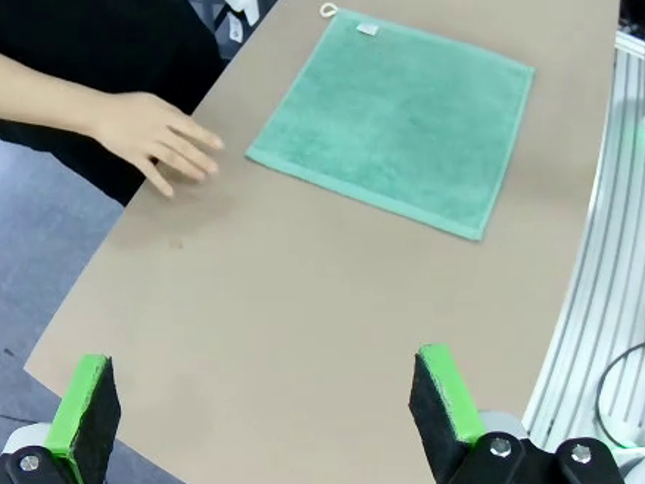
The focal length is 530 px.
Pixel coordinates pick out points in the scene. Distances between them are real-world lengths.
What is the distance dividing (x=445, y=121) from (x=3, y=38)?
2.061 ft

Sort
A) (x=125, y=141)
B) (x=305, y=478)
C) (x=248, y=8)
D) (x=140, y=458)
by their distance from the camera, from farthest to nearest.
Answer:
(x=248, y=8), (x=140, y=458), (x=125, y=141), (x=305, y=478)

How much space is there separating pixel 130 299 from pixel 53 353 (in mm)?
133

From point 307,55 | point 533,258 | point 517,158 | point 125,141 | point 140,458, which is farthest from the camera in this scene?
point 140,458

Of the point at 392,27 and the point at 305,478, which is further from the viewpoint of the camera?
the point at 392,27

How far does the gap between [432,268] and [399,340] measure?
0.102 meters

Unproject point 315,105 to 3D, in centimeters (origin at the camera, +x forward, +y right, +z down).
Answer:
(78.6, -0.8, -20.5)

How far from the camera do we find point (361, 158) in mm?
743

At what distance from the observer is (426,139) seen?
750 millimetres

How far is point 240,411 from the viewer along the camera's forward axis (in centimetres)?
60.8

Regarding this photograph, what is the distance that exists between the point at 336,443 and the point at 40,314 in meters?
1.411

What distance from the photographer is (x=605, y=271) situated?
0.799 m

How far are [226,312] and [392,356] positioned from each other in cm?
21.3

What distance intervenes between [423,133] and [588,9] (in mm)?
465

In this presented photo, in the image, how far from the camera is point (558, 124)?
29.64 inches

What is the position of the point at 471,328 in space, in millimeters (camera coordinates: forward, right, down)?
(635, 184, 107)

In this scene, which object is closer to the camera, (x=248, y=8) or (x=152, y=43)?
(x=152, y=43)

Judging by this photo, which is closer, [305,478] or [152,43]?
[305,478]

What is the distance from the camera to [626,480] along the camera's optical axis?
1.699 feet

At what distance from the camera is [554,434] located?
701 millimetres

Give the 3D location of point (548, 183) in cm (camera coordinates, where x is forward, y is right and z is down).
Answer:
(71.2, 32.3, -8.0)

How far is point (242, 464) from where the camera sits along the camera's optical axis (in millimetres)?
581

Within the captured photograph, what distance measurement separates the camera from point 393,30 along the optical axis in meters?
0.844
